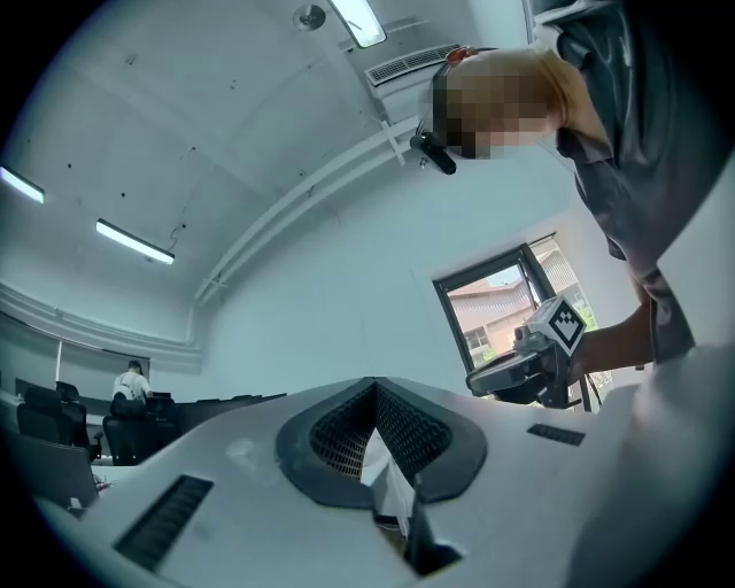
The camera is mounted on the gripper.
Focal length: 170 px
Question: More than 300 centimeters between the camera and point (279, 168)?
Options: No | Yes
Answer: No

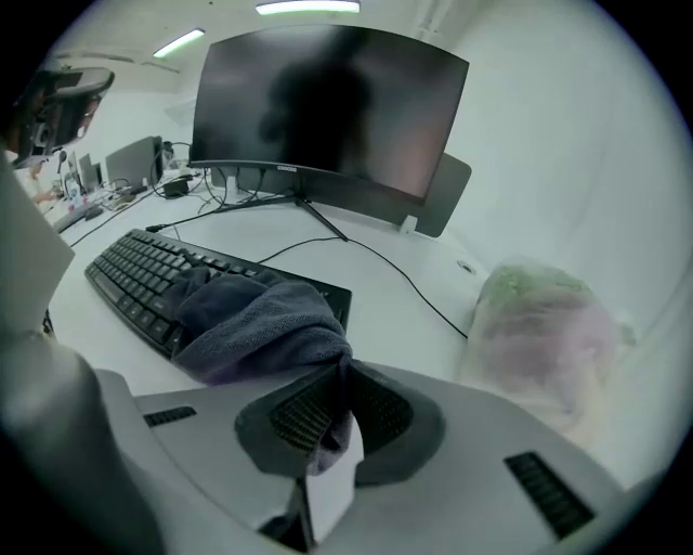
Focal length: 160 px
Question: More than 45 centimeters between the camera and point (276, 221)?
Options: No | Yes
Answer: No

